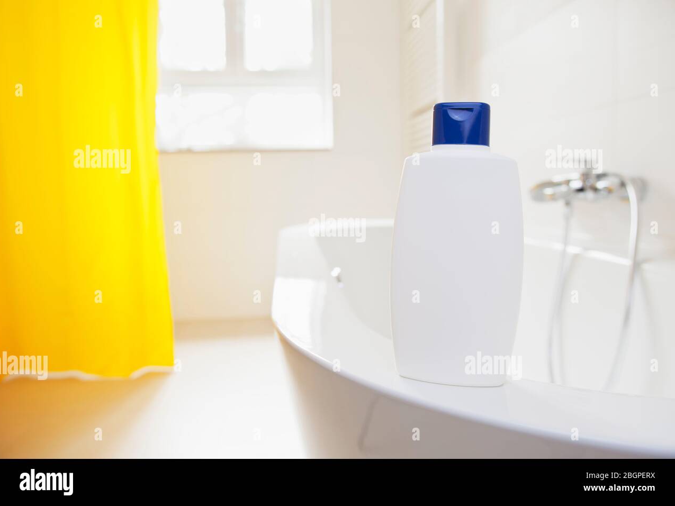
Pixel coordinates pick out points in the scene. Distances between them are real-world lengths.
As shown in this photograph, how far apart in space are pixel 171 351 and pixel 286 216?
111cm

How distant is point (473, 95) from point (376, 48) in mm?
1029

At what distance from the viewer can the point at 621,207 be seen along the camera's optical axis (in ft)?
4.12

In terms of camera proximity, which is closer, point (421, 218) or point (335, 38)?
point (421, 218)

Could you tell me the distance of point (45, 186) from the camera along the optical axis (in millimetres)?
1903

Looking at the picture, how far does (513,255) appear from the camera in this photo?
1.42ft

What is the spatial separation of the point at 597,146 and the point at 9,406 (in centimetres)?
195

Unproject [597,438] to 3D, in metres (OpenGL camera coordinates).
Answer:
(0.17, -0.12, -0.36)

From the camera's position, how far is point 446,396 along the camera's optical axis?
0.43m

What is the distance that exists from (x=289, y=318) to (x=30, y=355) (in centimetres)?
170

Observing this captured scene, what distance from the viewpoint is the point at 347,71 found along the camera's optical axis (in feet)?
9.61

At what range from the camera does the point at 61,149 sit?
1.89m

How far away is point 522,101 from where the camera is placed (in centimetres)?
170

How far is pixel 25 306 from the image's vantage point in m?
1.95

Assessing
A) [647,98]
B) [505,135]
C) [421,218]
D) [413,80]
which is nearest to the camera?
[421,218]

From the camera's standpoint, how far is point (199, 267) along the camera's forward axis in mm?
2902

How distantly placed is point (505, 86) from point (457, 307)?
1558mm

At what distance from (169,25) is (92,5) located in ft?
3.57

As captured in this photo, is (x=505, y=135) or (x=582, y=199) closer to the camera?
(x=582, y=199)

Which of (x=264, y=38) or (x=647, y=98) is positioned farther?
(x=264, y=38)

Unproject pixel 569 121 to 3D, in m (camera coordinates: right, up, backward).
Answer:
(0.62, 0.35, -1.45)

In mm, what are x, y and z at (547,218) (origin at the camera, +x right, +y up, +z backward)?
(605, 100, -1568)

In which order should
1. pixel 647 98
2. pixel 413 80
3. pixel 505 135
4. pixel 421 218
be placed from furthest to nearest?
pixel 413 80 > pixel 505 135 > pixel 647 98 > pixel 421 218
